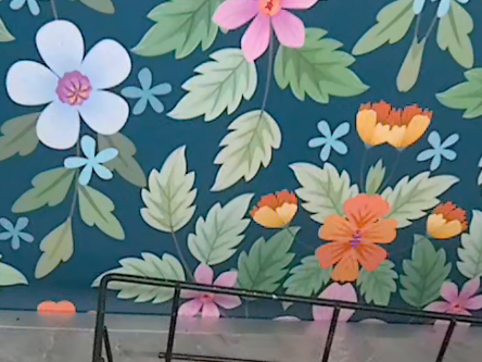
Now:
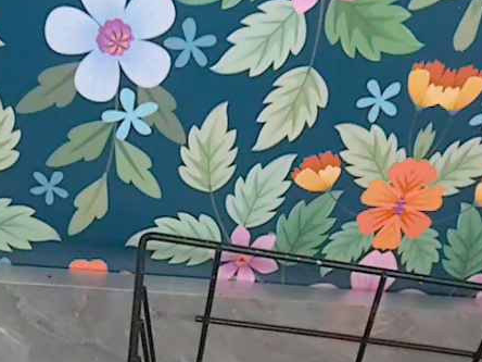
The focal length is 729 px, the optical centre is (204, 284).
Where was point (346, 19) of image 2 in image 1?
[294, 65]
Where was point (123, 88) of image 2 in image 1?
[83, 136]
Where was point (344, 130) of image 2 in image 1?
[298, 169]
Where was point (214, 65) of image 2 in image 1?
[170, 112]
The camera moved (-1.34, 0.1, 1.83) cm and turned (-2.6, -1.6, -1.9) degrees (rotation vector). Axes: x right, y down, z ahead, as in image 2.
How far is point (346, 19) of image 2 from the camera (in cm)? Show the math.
Match in image 1: (294, 65)
Lens distortion: small, but non-square pixels can throw off triangulation
Depth ≈ 51.1 cm
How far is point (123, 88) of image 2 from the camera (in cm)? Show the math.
Match in image 1: (83, 136)
Lens distortion: small, but non-square pixels can throw off triangulation
Depth ≈ 52.6 cm
